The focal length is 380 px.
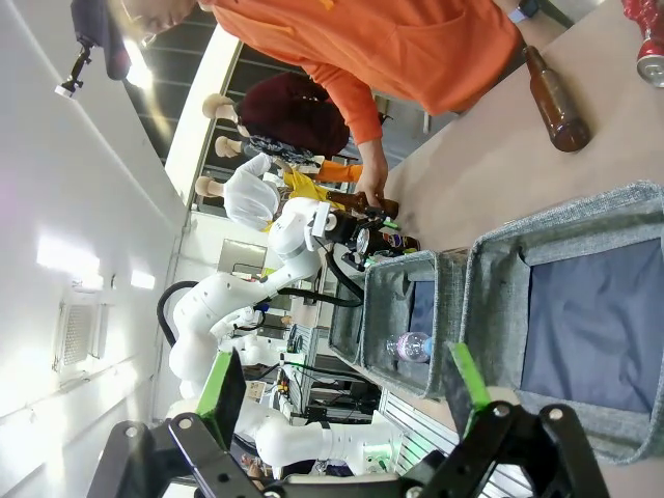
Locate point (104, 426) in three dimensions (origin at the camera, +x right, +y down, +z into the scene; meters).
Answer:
(-2.379, 1.776, 3.124)

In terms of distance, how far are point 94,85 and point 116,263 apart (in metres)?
1.812

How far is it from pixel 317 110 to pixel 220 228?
152.05 inches

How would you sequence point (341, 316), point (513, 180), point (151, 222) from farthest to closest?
point (151, 222) → point (341, 316) → point (513, 180)

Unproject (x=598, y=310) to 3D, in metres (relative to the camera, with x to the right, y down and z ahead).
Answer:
(0.276, 0.056, 0.320)

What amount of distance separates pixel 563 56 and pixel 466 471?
558 mm

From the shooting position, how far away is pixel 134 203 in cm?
351.0

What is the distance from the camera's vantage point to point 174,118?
510.6 cm

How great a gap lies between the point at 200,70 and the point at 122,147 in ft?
9.365

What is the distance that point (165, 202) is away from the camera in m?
4.578

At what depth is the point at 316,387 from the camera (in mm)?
2554

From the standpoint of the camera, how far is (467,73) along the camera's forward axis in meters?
0.613

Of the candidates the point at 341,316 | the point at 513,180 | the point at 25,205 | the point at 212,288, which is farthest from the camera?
the point at 25,205

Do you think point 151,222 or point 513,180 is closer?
point 513,180

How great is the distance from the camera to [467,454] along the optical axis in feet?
0.263

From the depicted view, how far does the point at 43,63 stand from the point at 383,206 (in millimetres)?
2056

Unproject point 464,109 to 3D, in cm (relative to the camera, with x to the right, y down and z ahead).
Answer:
(26.9, -30.0, 69.5)

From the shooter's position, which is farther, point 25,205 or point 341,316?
point 25,205

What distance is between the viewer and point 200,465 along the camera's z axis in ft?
0.259

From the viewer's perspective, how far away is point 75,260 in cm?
242.2

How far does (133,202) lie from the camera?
11.388ft

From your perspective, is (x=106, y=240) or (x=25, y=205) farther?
(x=106, y=240)

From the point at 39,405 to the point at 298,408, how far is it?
185.6 centimetres
